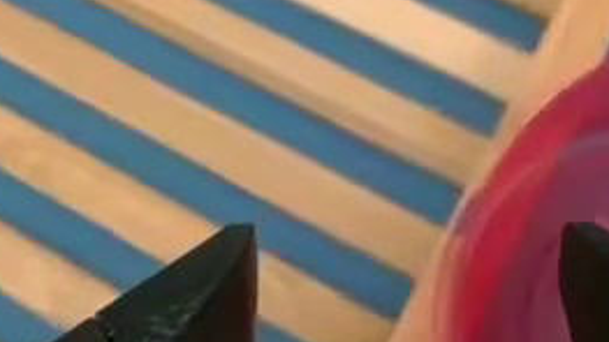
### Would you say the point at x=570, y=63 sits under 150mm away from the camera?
No.

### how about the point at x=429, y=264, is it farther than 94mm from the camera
Yes.

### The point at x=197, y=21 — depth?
223mm from the camera.

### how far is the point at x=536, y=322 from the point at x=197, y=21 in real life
I get 127mm.

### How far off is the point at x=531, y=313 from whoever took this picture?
Looks like 190mm.

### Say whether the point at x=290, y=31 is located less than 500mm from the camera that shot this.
Yes.

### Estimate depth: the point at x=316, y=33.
218mm.

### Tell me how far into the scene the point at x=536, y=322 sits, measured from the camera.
Close to 190mm.

